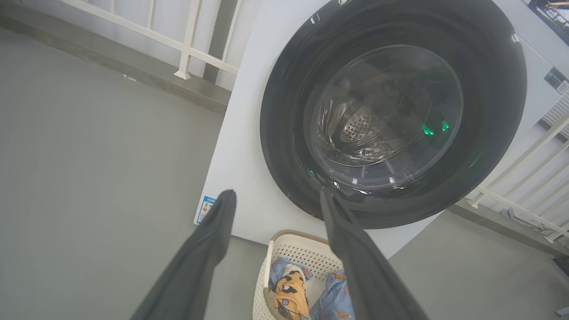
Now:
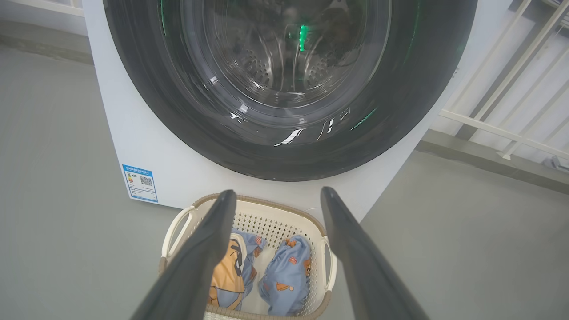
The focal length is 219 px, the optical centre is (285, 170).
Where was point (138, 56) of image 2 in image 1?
[274, 125]
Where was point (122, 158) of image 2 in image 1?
[208, 188]
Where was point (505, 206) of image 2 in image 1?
[475, 249]
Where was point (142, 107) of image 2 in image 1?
[248, 155]
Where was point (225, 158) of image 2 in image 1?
[308, 205]
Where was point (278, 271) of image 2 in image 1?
[337, 301]
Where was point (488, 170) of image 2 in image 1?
[460, 216]
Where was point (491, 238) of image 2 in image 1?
[468, 277]
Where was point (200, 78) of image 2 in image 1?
[307, 143]
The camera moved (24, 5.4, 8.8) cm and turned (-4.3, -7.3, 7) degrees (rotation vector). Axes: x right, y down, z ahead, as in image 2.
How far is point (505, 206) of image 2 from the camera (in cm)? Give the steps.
Same point in image 1: (475, 249)
Lens distortion: too large to triangulate
Depth ≈ 107.1 cm
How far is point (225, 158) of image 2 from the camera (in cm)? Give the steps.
Same point in image 1: (308, 205)
Lens distortion: small
With the camera's turn undone = (308, 205) rotated by (4.3, 7.3, -7) degrees = (340, 184)
Parallax in x = 340 − 225 = 115 px
Pixels from centre = 340 − 285 = 55 px
Depth = (focal length × move right − pixels from centre × move ahead) / parallax = (219 × 24 − 55 × 8.8) / 115 = (5256 − 484) / 115 = 4772 / 115 = 41.5 cm
